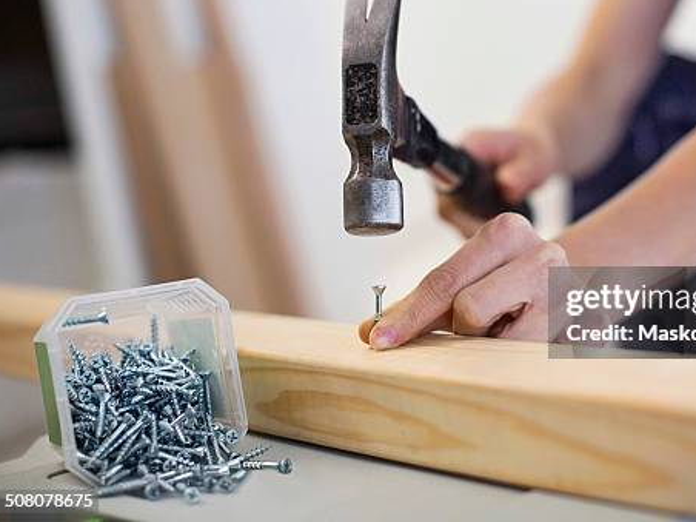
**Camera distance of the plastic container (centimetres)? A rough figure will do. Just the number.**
74

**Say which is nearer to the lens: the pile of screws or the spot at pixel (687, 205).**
pile of screws

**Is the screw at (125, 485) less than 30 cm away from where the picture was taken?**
no

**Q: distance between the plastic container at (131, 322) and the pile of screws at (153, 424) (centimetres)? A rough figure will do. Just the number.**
7

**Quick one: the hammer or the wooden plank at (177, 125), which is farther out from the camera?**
wooden plank

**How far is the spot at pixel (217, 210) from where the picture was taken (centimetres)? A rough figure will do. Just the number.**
190

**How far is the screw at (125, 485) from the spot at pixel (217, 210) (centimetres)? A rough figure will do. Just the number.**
124

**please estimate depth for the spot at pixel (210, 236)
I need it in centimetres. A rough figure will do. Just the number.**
187

